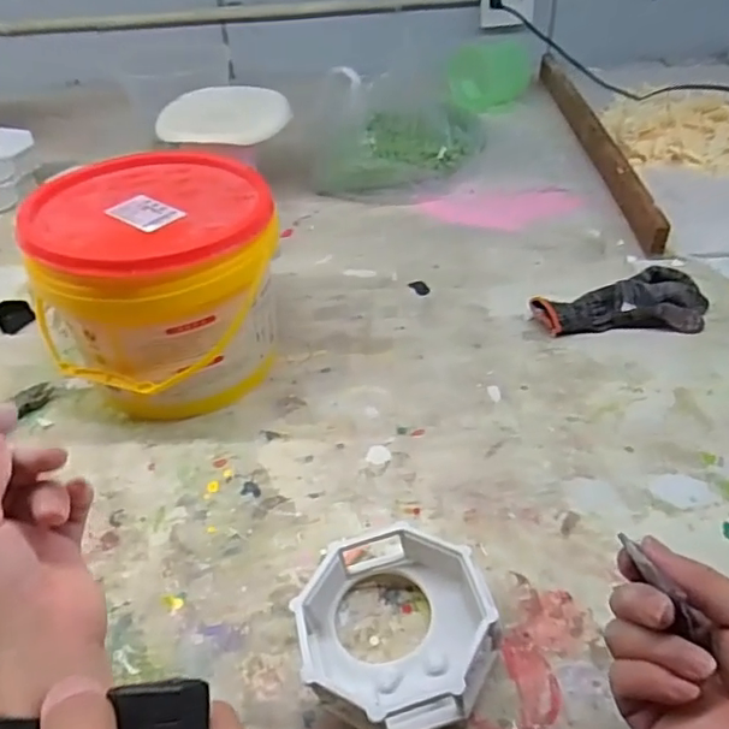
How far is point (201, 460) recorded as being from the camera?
0.560 metres

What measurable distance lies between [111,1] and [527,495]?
1.182 meters

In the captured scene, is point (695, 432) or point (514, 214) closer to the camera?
point (695, 432)

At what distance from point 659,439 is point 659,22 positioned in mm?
957

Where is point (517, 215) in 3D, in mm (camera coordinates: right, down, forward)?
(192, -186, 851)

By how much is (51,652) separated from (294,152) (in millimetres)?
957

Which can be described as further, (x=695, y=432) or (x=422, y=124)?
(x=422, y=124)

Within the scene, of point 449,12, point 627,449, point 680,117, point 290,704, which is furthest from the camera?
point 449,12

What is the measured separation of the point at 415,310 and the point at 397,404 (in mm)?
141

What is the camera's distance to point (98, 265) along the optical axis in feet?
1.607

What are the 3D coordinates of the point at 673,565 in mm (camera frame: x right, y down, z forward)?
(146, 95, 323)

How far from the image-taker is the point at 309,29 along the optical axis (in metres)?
1.229

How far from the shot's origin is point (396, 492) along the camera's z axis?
0.530 m

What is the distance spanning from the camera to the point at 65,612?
0.913 ft

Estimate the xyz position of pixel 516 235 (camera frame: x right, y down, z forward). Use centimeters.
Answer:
(18.3, -15.6, 82.1)

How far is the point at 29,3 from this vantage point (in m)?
1.228

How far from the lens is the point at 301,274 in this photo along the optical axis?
76.6 cm

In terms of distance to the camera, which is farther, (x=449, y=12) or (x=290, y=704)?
(x=449, y=12)

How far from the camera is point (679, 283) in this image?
67.2 centimetres

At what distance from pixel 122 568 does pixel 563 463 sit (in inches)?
13.53

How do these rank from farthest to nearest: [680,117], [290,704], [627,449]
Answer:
[680,117], [627,449], [290,704]

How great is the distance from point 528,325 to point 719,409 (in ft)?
0.614

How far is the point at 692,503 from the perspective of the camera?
0.513 meters
